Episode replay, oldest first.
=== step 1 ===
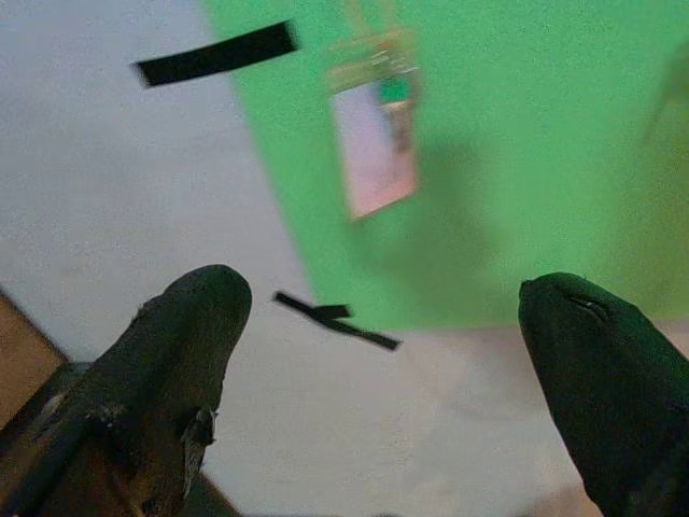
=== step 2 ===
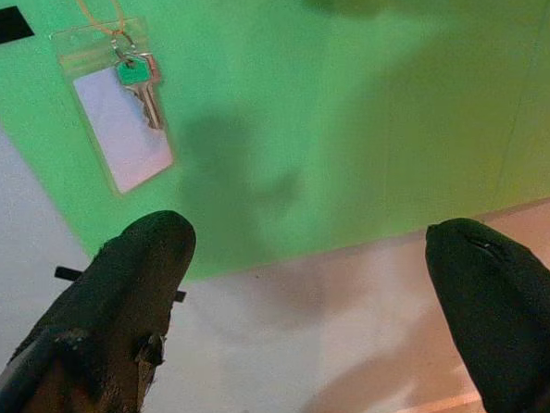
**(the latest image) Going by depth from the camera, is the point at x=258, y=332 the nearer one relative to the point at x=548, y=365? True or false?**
false

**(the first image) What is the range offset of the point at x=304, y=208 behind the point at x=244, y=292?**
263 millimetres

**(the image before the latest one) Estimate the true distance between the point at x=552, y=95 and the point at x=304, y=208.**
198 millimetres

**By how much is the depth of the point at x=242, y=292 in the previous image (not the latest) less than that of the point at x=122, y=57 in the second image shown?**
133 millimetres

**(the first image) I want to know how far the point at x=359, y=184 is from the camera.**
334 millimetres

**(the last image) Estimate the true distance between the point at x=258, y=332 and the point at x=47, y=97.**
350 millimetres

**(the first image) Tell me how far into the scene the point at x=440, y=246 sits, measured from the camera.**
355 millimetres

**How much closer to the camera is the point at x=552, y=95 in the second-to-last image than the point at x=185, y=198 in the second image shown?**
48 millimetres

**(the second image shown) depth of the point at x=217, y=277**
392 millimetres

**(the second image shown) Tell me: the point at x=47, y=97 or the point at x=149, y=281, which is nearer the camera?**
the point at x=149, y=281

